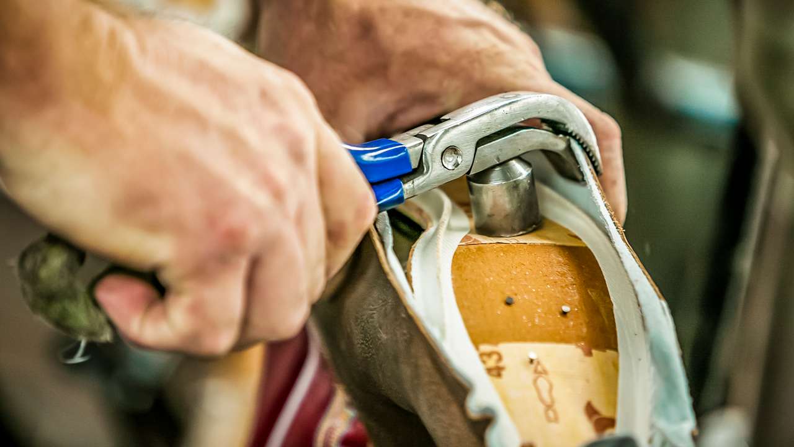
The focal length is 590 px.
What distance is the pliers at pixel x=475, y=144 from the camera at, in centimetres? Approx. 22.4 cm.
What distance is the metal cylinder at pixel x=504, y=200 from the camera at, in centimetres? Approx. 23.3 cm.
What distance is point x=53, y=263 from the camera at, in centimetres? Approx. 16.3 cm.
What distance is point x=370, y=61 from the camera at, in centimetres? Approx. 30.2 cm.
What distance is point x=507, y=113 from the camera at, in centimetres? Approx. 22.5 cm.
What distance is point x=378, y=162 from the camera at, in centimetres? Approx. 20.5 cm.
